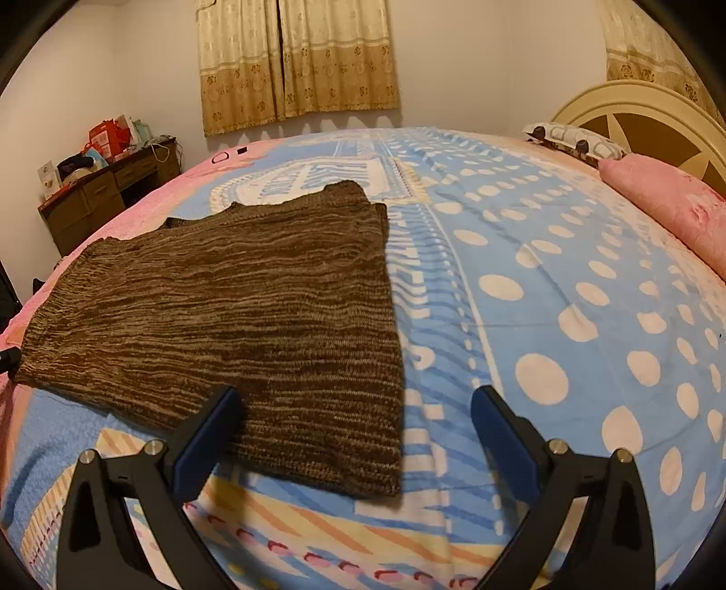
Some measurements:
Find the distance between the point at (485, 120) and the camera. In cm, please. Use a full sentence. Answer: The point at (485, 120) sits 161.5 centimetres from the camera.
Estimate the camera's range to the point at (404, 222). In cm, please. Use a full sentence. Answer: The depth at the point at (404, 222) is 24.2 centimetres.
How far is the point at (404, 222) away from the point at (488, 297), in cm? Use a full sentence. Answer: The straight-line distance between the point at (404, 222) and the point at (488, 297) is 11.8 centimetres.
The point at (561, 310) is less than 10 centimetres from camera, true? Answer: No
